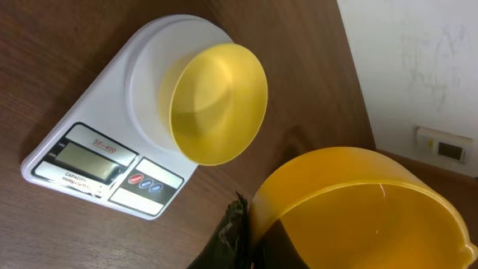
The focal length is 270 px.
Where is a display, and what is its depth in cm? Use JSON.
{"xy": [75, 157], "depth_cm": 23.5}
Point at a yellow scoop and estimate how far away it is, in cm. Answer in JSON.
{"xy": [212, 108], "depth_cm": 30.6}
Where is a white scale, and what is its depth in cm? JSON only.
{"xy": [108, 158], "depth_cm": 25.5}
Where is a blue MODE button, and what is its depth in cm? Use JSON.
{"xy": [146, 182], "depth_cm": 29.2}
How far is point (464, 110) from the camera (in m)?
0.581
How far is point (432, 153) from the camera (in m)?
0.791
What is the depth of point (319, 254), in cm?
11.0
